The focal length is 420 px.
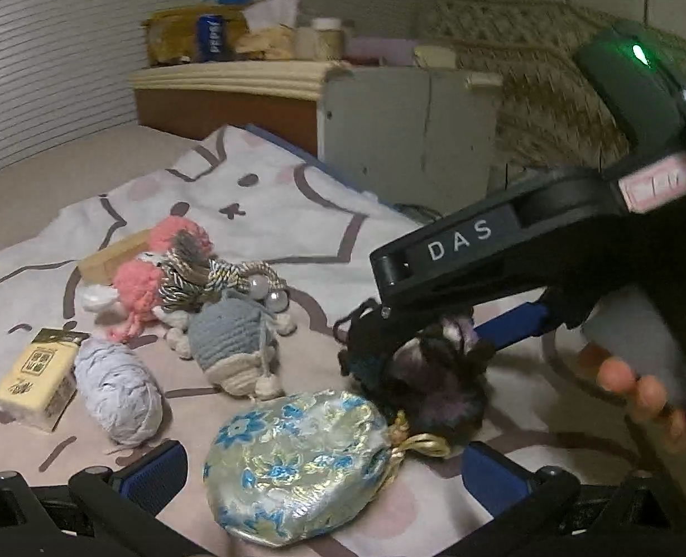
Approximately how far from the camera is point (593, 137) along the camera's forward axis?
1.153 m

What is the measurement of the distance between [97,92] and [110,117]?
8.2cm

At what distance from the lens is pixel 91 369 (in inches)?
8.36

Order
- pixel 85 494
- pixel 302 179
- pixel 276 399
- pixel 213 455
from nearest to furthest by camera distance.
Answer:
pixel 85 494, pixel 213 455, pixel 276 399, pixel 302 179

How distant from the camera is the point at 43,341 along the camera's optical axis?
0.247 m

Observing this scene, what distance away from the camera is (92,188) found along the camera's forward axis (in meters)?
0.563

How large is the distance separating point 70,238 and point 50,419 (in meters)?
0.278

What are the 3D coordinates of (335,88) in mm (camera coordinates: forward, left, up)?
(437, 6, 216)

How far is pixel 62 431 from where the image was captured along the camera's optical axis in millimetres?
212

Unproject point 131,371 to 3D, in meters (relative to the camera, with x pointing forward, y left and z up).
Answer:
(0.215, 0.122, -0.050)

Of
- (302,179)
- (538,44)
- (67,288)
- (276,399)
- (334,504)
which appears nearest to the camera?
(334,504)

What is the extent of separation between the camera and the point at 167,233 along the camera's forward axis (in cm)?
33.5

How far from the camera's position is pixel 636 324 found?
121 mm

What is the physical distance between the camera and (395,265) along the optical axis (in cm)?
14.2

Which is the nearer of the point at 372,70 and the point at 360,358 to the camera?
the point at 360,358

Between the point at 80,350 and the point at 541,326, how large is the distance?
282 millimetres

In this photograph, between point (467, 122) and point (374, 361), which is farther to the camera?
point (467, 122)

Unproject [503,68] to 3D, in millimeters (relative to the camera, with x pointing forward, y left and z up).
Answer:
(1300, -574, 780)

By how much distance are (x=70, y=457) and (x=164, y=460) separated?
14.9 cm

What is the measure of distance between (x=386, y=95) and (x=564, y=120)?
105.6 centimetres

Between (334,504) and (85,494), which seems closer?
(85,494)

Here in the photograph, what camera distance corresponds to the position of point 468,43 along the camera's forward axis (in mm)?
1349

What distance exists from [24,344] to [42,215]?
32.5cm
